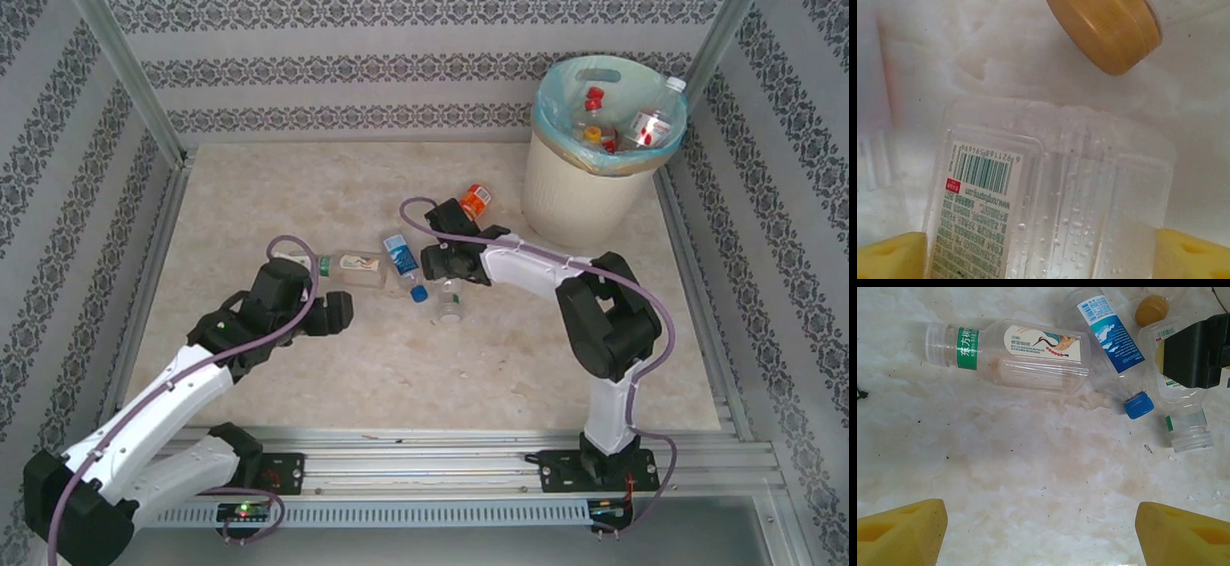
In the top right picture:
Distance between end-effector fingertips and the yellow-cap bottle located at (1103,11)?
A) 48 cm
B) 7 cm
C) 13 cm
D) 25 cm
B) 7 cm
